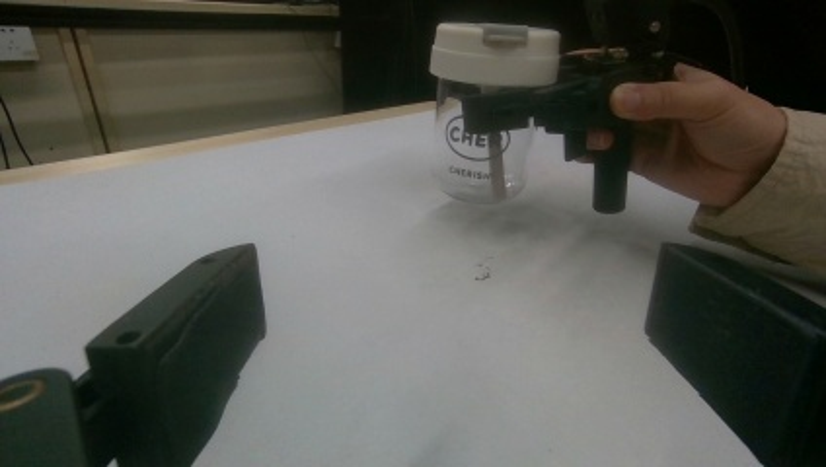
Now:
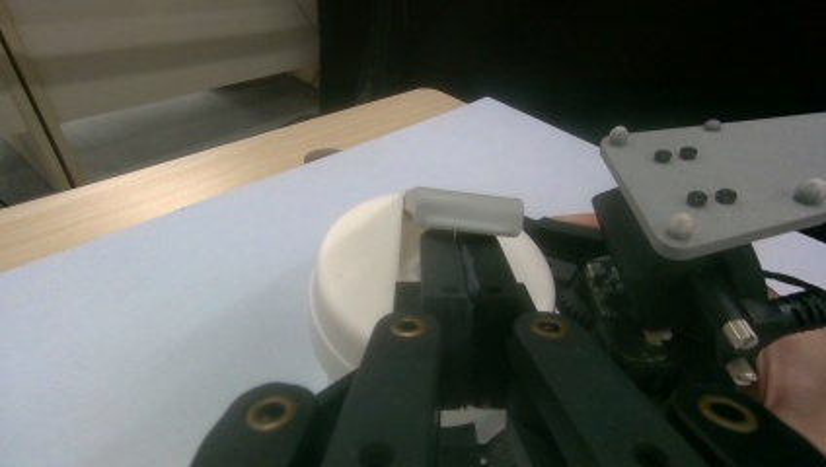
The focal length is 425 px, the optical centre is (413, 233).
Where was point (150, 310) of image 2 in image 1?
[261, 174]
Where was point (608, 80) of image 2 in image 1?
hidden
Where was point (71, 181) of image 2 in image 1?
hidden
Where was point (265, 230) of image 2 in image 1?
[329, 149]
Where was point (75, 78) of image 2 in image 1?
[141, 134]
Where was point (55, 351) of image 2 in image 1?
[208, 186]
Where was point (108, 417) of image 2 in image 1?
[247, 207]
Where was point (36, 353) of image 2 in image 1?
[197, 185]
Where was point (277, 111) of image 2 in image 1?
hidden
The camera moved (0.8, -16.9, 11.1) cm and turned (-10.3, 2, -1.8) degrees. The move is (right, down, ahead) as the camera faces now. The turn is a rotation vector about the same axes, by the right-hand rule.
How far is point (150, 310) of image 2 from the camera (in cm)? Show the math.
In image 1: (261, 174)
Lens distortion: small
Without the rotation = (261, 174) rotated by (10.3, -2, 1.8) degrees = (240, 86)
Shift in y = 86 - 310 = -224 px
Pixels from centre = 86 - 233 = -147 px
Depth = (focal length · move down - pixels from centre · move ahead) / shift = (425 · (-16.9) - (-147) · 11.1) / (-224) = (-7182.5 - (-1631.7)) / (-224) = -5550.8 / (-224) = 24.8 cm
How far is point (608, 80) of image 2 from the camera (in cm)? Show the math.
In image 1: hidden, so can't triangulate
Depth by eye ≈ 62.8 cm
